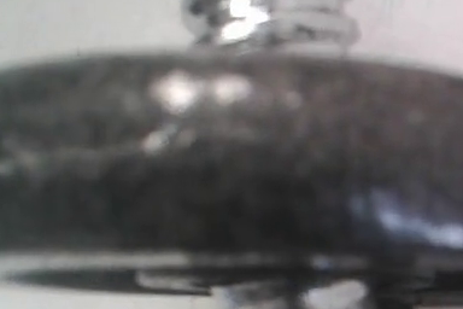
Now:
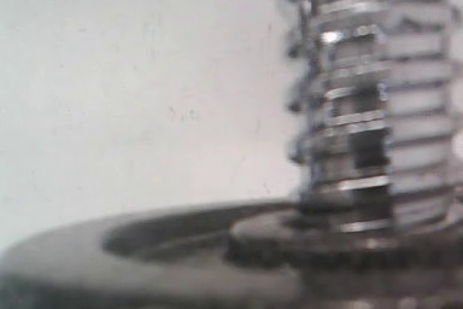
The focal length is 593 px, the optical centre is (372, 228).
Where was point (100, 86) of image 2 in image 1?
out of view
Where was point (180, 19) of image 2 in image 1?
out of view
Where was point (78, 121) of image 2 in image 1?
out of view
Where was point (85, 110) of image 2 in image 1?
out of view
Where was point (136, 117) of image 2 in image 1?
out of view
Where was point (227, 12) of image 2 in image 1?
out of view
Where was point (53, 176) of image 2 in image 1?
out of view
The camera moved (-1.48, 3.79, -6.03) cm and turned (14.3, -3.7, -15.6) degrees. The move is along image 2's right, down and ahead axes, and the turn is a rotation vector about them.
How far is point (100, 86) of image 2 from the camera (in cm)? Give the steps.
Match in image 1: out of view, so can't triangulate
Depth ≈ 19.8 cm
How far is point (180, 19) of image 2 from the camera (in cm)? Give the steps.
Match in image 1: out of view, so can't triangulate
Depth ≈ 20.2 cm
